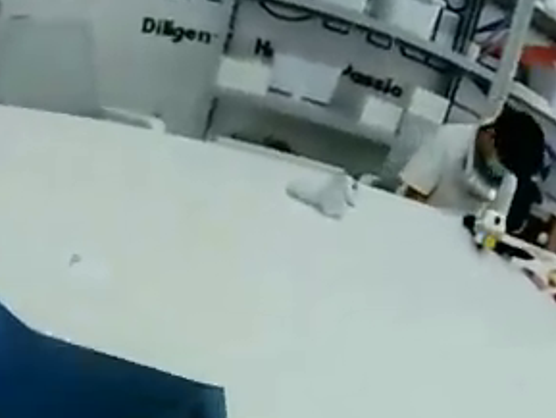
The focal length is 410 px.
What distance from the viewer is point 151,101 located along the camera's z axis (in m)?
2.542

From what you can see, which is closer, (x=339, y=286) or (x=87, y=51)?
(x=339, y=286)

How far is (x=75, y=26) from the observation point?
1214 mm

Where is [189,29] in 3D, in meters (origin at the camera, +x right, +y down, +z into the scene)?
(-0.520, -1.154, 2.381)

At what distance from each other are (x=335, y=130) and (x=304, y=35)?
63.8 centimetres

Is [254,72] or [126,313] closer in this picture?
[126,313]

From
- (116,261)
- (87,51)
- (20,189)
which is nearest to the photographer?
(116,261)

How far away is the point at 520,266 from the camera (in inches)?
36.98

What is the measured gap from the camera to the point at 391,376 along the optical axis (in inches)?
18.16

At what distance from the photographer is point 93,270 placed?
1.536 ft

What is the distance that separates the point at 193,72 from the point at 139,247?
218.5cm

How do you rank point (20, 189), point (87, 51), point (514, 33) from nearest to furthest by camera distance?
point (20, 189)
point (87, 51)
point (514, 33)

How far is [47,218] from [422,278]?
2.104ft

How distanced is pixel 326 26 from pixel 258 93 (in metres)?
0.798

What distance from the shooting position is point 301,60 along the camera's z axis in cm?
218.0

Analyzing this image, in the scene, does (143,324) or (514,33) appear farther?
(514,33)

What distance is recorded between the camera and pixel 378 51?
2.491 meters

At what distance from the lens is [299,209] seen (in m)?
0.808

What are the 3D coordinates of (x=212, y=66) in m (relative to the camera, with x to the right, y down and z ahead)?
(-0.391, -0.920, 2.481)

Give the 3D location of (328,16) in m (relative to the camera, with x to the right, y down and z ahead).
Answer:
(0.356, -1.224, 2.388)

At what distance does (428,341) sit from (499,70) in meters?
1.947

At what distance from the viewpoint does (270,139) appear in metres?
2.612

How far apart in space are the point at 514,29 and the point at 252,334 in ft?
7.322
